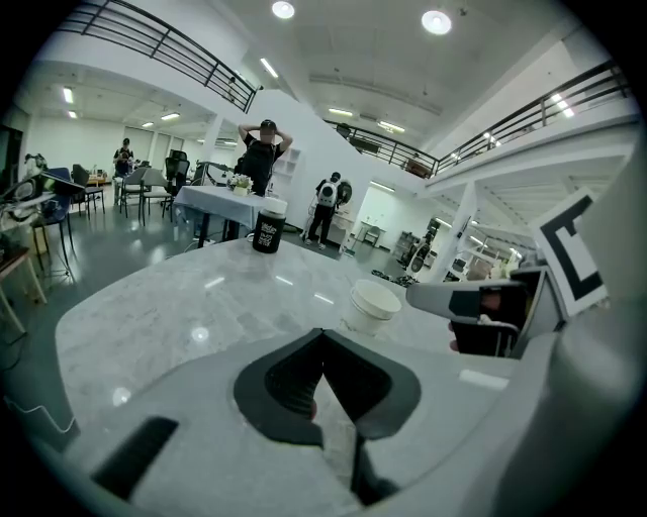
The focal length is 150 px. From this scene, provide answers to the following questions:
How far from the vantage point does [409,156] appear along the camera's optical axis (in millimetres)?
4169

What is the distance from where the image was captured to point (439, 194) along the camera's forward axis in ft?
11.525

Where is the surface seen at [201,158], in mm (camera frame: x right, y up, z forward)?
(-2975, 2352, 2762)

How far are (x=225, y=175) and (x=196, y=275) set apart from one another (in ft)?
11.903

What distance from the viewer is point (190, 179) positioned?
8.325 ft

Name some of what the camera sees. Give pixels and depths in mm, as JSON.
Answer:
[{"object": "cup", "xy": [372, 305], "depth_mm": 184}]

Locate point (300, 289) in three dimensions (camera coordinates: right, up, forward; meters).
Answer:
(-0.052, -0.079, 0.336)

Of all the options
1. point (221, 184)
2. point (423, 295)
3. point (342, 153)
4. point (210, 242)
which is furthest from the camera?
point (342, 153)

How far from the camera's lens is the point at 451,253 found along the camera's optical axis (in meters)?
2.291

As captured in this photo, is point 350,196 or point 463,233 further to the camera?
point 350,196

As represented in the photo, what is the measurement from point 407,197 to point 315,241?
3845 millimetres

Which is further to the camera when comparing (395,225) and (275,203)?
(395,225)

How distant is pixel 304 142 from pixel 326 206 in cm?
177.1

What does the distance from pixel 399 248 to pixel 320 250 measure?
3.449 m

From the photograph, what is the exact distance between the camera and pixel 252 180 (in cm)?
154.1

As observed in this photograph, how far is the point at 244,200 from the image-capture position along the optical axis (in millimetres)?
1075

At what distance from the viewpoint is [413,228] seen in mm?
5016

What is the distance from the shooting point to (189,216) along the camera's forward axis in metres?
1.031
